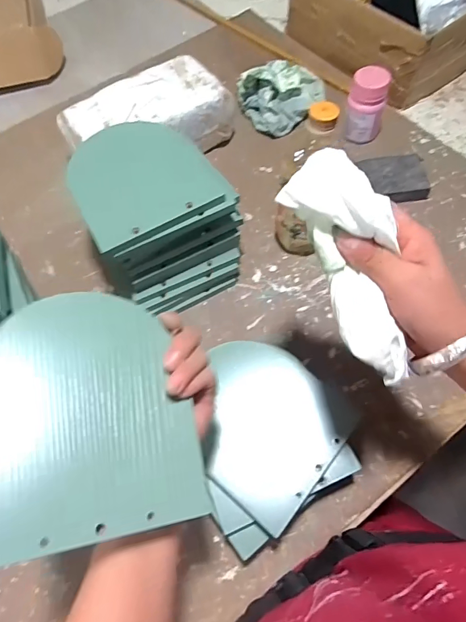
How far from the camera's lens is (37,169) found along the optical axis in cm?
67.8

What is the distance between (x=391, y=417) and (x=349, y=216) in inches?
11.48

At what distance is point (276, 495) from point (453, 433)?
0.739 ft

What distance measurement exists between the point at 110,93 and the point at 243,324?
39.8 centimetres

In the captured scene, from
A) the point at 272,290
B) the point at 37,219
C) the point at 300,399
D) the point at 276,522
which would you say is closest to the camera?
the point at 276,522

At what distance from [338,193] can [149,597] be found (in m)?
0.30

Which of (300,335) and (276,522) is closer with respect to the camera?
(276,522)

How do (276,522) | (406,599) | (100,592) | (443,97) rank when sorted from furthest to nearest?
1. (443,97)
2. (276,522)
3. (100,592)
4. (406,599)

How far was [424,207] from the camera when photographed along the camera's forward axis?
60.0 centimetres

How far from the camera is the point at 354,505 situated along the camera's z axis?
0.43 m

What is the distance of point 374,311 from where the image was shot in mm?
278

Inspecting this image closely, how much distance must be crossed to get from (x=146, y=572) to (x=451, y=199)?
607mm

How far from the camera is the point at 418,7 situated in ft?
2.32

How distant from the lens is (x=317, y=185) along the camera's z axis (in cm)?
27.7

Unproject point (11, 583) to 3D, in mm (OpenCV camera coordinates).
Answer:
(-229, 281, 417)

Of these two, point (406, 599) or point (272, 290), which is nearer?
point (406, 599)

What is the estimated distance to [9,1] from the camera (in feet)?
2.41

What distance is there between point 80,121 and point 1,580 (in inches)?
22.60

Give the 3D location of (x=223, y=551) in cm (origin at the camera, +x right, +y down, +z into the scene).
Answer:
(-1.0, 24.9, 41.7)

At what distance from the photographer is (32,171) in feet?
2.22

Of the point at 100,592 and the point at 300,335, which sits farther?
the point at 300,335

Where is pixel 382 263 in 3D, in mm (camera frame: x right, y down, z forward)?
(101, -32, 271)

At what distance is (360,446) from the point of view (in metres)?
0.45
